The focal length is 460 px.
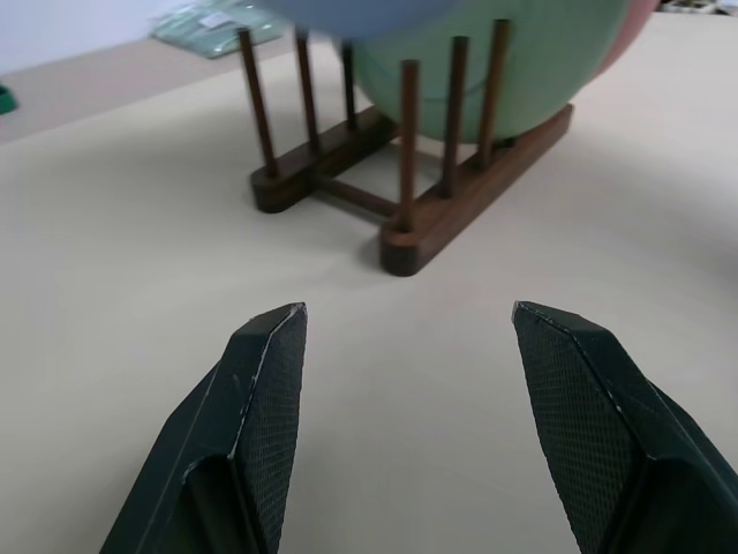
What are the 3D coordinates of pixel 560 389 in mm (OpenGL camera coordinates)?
(34, -20, -80)

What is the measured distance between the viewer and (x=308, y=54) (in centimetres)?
24.8

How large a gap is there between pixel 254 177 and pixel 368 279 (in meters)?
0.10

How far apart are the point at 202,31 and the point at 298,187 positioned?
1.249ft

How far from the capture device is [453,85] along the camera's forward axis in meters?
0.20

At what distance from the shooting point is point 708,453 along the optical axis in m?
0.06

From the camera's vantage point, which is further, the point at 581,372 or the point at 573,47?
the point at 573,47

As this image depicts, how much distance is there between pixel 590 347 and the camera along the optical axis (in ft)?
0.24

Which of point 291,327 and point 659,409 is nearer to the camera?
point 659,409

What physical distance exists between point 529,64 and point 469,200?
71mm

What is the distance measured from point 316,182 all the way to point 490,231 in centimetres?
10.5

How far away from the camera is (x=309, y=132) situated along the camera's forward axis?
27.8 centimetres

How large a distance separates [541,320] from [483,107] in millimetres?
175

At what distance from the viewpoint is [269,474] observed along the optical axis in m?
0.07

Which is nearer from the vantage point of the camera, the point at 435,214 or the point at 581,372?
the point at 581,372

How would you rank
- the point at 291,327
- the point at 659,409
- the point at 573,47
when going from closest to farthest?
1. the point at 659,409
2. the point at 291,327
3. the point at 573,47

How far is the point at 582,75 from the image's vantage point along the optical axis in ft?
0.73

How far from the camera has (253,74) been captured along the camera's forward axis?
225 mm

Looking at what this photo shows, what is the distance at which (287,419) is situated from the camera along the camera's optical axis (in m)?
0.08

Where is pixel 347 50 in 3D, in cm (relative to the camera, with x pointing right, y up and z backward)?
(-1.2, 13.8, -27.2)

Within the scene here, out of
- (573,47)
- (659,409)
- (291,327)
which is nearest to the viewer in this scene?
(659,409)

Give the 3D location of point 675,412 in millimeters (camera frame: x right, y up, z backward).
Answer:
(44, -19, -64)
